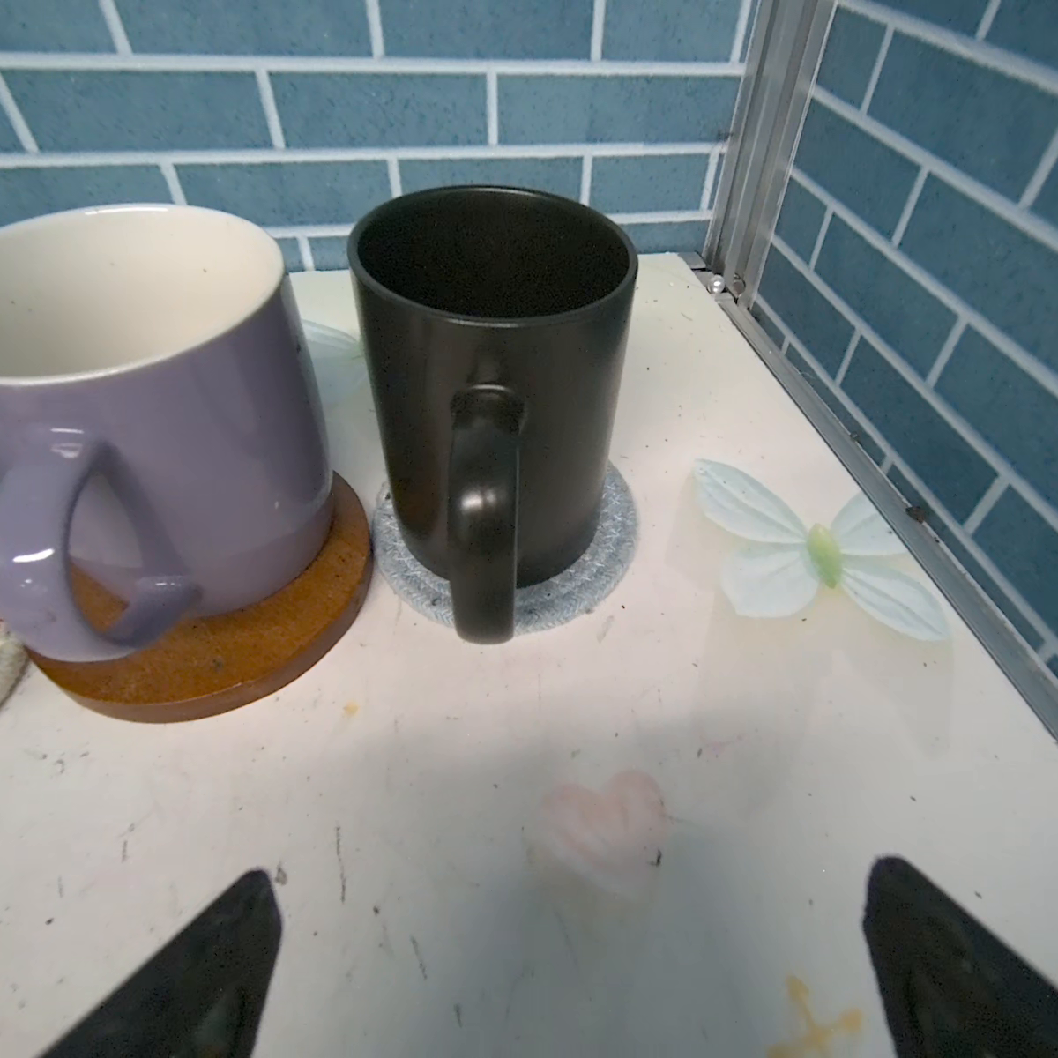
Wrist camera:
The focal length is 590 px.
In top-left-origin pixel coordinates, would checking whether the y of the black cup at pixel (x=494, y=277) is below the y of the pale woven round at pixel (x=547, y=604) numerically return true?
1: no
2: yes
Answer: 2
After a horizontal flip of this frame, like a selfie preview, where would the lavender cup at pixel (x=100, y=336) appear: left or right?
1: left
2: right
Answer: 2
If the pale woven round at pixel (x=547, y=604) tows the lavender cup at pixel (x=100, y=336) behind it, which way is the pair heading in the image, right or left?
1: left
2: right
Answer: 2
